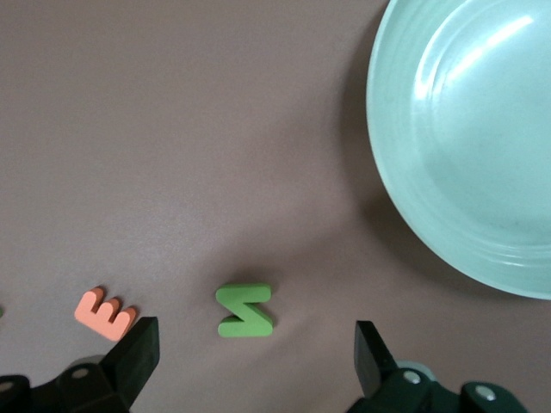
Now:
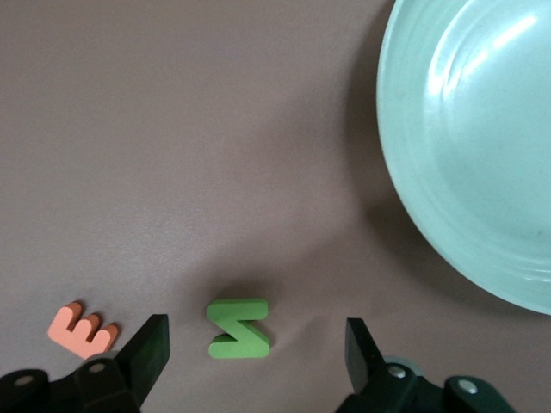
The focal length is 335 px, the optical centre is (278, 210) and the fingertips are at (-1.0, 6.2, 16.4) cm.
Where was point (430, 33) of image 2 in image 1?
[417, 42]
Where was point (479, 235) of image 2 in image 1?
[461, 225]
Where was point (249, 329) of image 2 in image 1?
[253, 310]
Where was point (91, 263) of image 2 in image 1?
[112, 252]
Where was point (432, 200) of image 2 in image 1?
[418, 194]
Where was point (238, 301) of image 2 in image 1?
[244, 286]
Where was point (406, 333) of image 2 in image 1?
[399, 315]
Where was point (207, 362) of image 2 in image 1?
[216, 341]
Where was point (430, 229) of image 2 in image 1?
[417, 220]
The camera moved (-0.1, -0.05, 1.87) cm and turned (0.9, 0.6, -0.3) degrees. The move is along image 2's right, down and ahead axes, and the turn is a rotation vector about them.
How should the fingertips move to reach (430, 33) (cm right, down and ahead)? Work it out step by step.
Same point in image 1: (417, 42)
Lens distortion: small
With the camera's turn undone = (417, 42) rotated by (-0.9, -0.6, 0.3) degrees = (413, 50)
Disparity in x = 413 − 430 = -17 px
Pixels from centre = 413 − 278 = 135 px
Depth = (focal length × move right − pixels from centre × move ahead) ÷ disparity = (335 × (-0.1) − 135 × 1.87) ÷ (-17) = (-33.5 − 252.45) ÷ (-17) = -285.95 ÷ (-17) = 16.8 cm
Right of the camera ≈ 7.8 cm
Down from the camera ≈ -9.0 cm
Offset = (right, down, depth) − fingertips = (7.8, -9.0, 16.8) − (-1.0, 6.2, 16.4) = (8.8, -15.2, 0.4) cm
Between the fingers? no
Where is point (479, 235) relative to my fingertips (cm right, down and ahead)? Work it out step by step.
Same point in image 1: (461, 225)
Lens distortion: small
With the camera's turn undone = (461, 225) rotated by (-0.9, -0.6, 0.3) degrees = (457, 231)
Disparity in x = 457 − 479 = -22 px
Pixels from centre = 457 − 278 = 179 px
Depth = (focal length × move right − pixels from centre × move ahead) ÷ disparity = (335 × (-0.1) − 179 × 1.87) ÷ (-22) = (-33.5 − 334.73) ÷ (-22) = -368.23 ÷ (-22) = 16.7 cm
Right of the camera = (x − centre x) × depth ÷ focal length = (479 − 278) × 16.7 ÷ 335 = 10.0 cm
Down from the camera = (y − centre y) × depth ÷ focal length = (235 − 210) × 16.7 ÷ 335 = 1.2 cm
Offset = (right, down, depth) − fingertips = (10.0, 1.2, 16.7) − (-1.0, 6.2, 16.4) = (11.0, -5.0, 0.3) cm
Between the fingers? no
